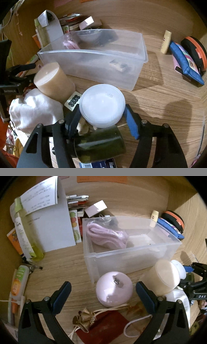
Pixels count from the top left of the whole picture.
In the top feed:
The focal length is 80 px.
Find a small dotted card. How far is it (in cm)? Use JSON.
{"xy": [73, 100], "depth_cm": 12.5}
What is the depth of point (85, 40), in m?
0.26
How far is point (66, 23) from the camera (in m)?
0.21
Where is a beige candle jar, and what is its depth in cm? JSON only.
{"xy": [54, 81], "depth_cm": 9.9}
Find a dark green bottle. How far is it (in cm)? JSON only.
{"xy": [99, 143], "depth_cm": 6.7}
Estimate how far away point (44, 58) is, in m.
0.16
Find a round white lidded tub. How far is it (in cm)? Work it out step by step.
Location: (102, 104)
Opposite edges: (79, 105), (125, 105)
Apparent size = 125 - 79 = 46 px
Real size ≈ 6.3 cm
Distance = focal length × real size / apparent size = 80 × 6.3 / 46 = 11.0 cm
